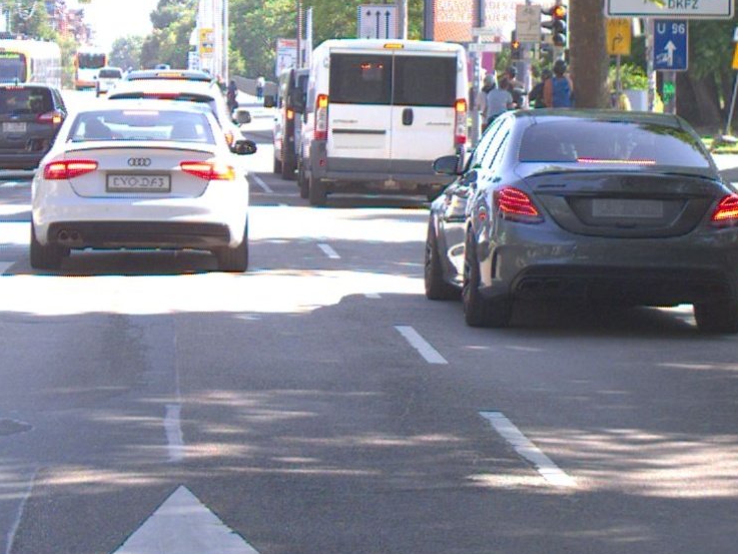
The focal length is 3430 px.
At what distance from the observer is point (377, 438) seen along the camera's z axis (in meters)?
14.8

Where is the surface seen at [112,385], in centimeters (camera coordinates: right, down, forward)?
(-128, 54, 1708)

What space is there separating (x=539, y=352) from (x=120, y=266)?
799 cm

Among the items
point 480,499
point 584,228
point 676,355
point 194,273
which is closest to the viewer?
point 480,499

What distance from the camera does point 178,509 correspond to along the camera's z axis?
12174 mm

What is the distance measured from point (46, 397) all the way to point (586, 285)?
19.0 feet

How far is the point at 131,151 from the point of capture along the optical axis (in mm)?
27232

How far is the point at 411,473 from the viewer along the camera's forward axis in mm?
13500

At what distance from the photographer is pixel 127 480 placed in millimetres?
12922

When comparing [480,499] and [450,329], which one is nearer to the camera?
[480,499]

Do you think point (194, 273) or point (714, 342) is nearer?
point (714, 342)

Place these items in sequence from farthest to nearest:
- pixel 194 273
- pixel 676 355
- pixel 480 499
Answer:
pixel 194 273 > pixel 676 355 > pixel 480 499

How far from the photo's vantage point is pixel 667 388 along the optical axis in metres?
17.8

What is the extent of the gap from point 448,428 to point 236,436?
3.72ft

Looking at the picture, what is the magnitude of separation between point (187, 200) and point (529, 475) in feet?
45.3

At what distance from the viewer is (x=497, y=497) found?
1280cm

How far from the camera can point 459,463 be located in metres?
14.0

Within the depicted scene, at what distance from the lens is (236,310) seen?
22.8 metres

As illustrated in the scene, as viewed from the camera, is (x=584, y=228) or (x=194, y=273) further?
(x=194, y=273)

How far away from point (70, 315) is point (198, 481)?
31.0 ft

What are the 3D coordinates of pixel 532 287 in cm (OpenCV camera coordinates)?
(103, 6, 2171)

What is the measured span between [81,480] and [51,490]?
0.22m

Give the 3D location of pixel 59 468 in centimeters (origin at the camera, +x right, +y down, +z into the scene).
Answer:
(-120, 74, 1329)
